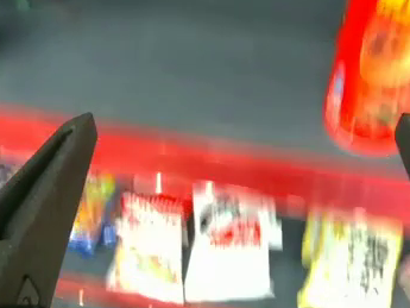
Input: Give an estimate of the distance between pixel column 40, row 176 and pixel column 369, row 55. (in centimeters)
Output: My estimate is 17.7 centimetres.
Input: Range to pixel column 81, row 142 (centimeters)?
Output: I'd say 11.6 centimetres.
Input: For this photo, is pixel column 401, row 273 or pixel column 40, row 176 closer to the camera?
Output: Pixel column 40, row 176 sits closer.
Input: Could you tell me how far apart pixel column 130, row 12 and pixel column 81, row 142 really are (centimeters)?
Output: Estimated: 30.9 centimetres.
